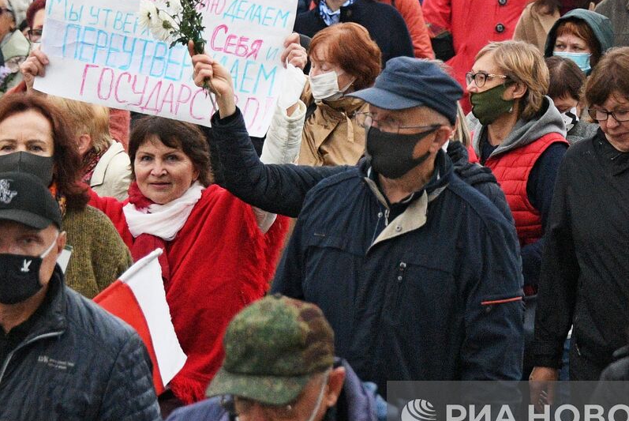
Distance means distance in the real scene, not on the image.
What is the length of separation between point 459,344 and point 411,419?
0.74 m

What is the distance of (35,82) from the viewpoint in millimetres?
14424

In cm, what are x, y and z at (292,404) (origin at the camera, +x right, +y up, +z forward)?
(-5, -41, 705)

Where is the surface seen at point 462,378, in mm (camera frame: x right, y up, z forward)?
(449, -512, 10255)

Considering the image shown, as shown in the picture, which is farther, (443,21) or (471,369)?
(443,21)

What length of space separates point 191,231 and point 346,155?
1.90 meters

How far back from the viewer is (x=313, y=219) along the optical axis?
10472 millimetres

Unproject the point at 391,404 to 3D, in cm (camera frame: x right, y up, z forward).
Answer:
(23, -57, 990)

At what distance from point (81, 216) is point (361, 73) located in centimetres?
261

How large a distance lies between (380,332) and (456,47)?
11.5 metres

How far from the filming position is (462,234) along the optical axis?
10189 mm

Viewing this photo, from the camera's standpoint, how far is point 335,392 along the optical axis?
7277 mm

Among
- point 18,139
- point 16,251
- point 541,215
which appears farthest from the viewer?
point 541,215

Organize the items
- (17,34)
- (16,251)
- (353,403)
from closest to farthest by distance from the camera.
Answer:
(353,403), (16,251), (17,34)

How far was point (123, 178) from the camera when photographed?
1481 cm

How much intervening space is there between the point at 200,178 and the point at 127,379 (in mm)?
3858

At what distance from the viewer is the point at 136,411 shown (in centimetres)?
891

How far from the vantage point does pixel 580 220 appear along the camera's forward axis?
39.5 feet

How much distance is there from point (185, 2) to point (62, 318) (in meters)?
3.64

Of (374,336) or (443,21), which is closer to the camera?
(374,336)

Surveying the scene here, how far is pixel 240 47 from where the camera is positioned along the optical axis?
14279 mm

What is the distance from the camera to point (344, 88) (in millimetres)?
13958

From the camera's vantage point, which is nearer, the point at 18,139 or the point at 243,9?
the point at 18,139
